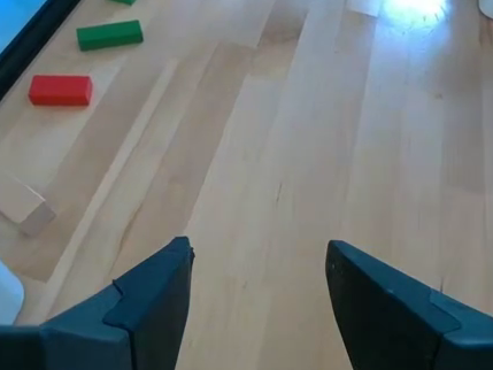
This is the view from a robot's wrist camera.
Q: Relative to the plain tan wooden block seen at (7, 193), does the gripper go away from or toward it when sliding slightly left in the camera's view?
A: toward
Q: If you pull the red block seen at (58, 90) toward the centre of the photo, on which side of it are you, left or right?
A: right
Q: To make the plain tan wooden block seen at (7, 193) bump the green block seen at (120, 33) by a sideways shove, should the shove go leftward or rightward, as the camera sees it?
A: rightward
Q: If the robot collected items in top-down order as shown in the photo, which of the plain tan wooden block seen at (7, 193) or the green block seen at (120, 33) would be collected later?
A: the plain tan wooden block
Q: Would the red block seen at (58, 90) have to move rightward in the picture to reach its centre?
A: yes
